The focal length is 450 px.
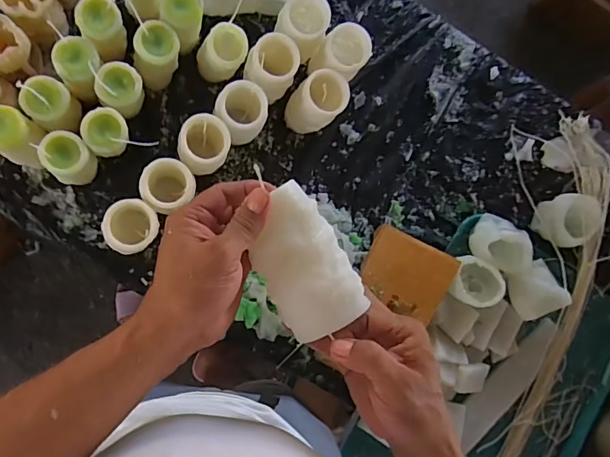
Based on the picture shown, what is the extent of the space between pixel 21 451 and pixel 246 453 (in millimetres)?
144

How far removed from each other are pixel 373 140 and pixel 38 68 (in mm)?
488

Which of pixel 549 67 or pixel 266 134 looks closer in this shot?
pixel 266 134

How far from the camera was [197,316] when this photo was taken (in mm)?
312

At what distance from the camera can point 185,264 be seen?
0.307 meters

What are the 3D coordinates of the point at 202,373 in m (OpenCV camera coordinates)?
(-0.281, 0.393, 1.217)

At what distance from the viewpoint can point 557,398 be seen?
747 mm

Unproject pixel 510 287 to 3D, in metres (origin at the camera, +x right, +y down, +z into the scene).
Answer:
(0.306, 0.088, 0.708)

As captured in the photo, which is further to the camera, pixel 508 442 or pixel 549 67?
pixel 549 67

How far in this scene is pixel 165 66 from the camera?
558 mm

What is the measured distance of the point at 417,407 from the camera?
0.337 meters

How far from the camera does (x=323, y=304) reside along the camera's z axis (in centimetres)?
34.9

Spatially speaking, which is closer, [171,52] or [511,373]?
[171,52]

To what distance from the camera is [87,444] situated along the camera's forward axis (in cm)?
30.3

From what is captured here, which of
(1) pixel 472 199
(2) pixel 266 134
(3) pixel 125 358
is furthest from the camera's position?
(1) pixel 472 199

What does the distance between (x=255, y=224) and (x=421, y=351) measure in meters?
0.160

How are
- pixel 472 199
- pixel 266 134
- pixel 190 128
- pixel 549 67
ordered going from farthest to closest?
1. pixel 549 67
2. pixel 472 199
3. pixel 266 134
4. pixel 190 128

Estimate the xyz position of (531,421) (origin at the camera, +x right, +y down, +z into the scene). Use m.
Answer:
(0.342, 0.293, 0.722)

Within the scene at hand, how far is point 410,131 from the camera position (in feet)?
2.393

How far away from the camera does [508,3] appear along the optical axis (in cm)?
171.1

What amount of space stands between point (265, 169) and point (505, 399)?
0.503m

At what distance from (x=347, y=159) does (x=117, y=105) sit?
1.117ft

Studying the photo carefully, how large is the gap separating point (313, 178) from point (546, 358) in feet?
1.471
